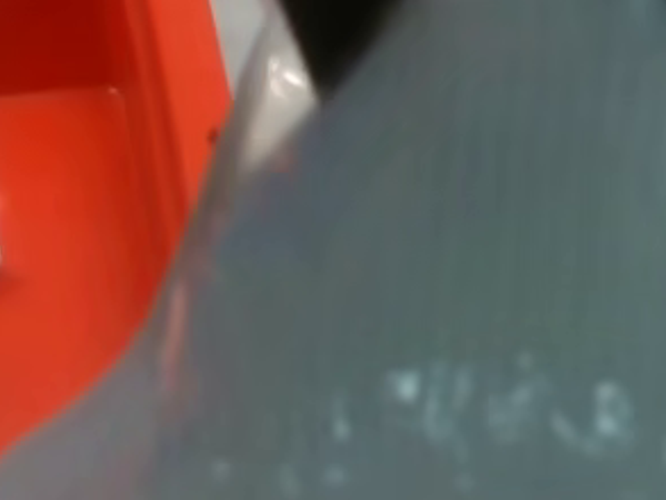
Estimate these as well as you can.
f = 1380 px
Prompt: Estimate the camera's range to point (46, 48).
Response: Depth: 42.7 cm.

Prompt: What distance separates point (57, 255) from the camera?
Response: 41.5 cm or so.

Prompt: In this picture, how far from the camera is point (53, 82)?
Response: Estimated at 44.1 cm.

